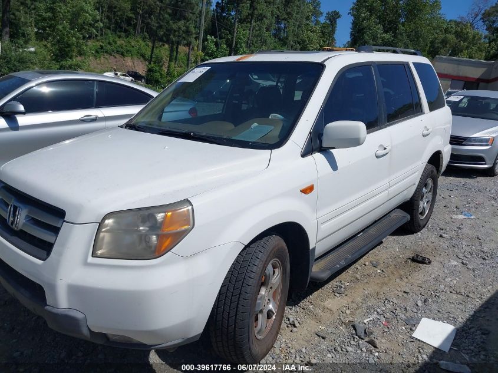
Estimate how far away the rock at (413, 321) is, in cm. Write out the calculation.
Edges: (404, 321), (420, 321)
Physical size ≈ 12.5 cm
Apparent size = 420 - 404 = 16 px
Focal length ≈ 430 px
Distance = focal length · physical size / apparent size = 430 · 12.5 / 16 = 335.9 cm
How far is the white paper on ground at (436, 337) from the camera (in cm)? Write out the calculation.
Edges: (417, 325), (453, 340)
Physical size ≈ 28.3 cm
Apparent size = √((453 - 417)² + (340 - 325)²) = 39 px
Distance = focal length · physical size / apparent size = 430 · 28.3 / 39 = 312.0 cm
